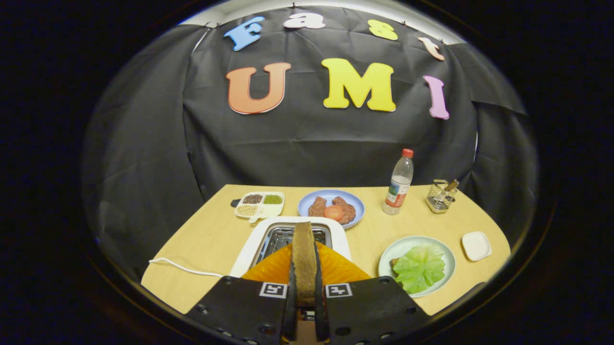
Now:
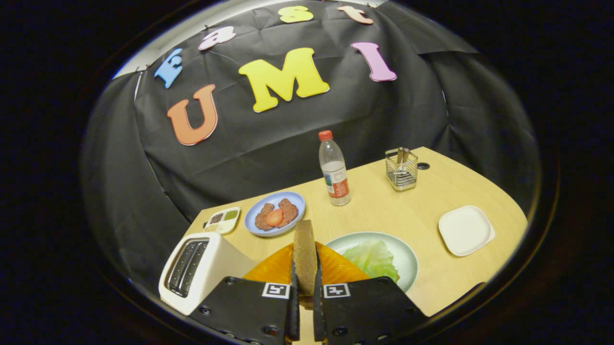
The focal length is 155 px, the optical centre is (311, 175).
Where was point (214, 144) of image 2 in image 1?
[269, 122]
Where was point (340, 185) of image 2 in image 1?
[402, 197]
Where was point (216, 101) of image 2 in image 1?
[287, 81]
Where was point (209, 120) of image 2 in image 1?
[274, 96]
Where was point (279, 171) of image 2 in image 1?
[326, 169]
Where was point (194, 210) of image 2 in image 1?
[213, 181]
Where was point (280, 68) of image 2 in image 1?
[361, 75]
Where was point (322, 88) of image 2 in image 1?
[389, 107]
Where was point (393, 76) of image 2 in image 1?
[446, 116]
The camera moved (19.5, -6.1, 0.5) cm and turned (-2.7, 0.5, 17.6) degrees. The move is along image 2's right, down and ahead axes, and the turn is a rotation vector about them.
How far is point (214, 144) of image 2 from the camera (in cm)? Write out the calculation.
Same point in image 1: (269, 122)
Lens distortion: too large to triangulate
Estimated depth ≈ 62.2 cm
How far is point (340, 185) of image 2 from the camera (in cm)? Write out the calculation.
Same point in image 1: (402, 197)
Lens distortion: too large to triangulate
Estimated depth ≈ 40.0 cm
